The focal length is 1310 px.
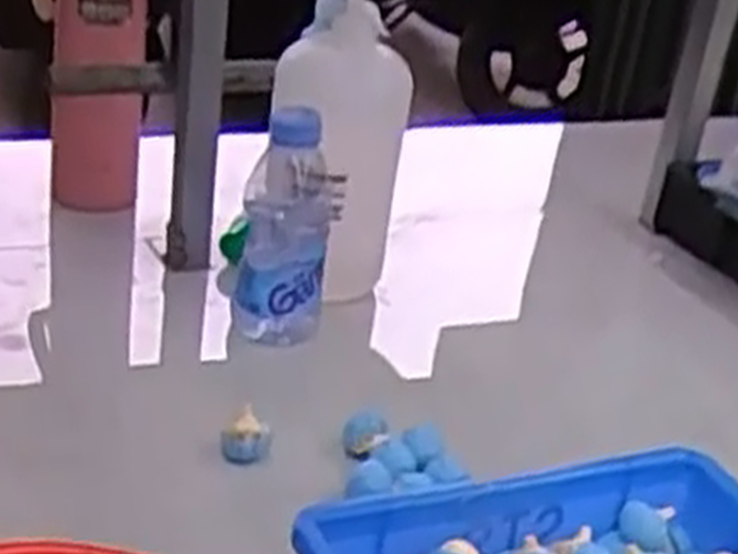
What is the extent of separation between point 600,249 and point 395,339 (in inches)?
9.23

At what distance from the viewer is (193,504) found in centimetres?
92.0

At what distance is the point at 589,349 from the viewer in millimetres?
1004

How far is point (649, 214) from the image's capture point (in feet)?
3.660

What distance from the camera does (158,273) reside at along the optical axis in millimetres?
942

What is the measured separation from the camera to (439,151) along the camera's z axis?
1317mm

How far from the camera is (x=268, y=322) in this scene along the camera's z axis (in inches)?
33.39

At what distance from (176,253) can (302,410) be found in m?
0.190

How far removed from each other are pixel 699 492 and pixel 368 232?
306mm

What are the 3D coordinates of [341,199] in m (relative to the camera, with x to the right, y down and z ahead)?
(-0.019, -0.050, 0.870)

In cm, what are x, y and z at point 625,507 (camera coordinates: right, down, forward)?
(13.3, 12.0, 68.1)

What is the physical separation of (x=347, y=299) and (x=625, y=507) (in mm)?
310

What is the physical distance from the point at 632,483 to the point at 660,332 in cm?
29.0

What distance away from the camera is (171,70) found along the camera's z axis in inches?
38.31

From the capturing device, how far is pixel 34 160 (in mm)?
1014

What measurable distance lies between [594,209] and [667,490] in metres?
0.572

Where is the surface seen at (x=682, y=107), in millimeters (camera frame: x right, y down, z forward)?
(248, -132, 1075)

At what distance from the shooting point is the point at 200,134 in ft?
3.157
